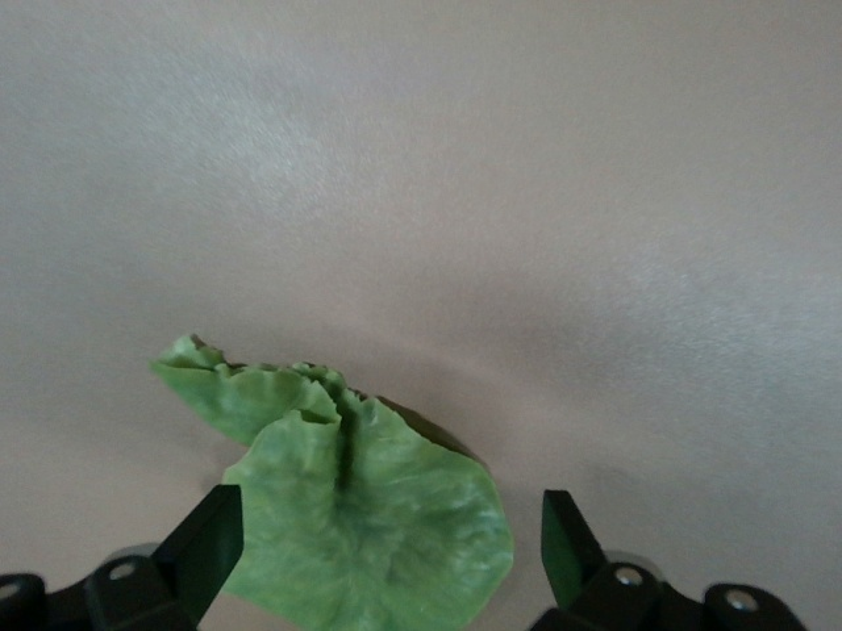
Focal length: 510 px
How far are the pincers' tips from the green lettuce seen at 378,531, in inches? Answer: Around 1.1in
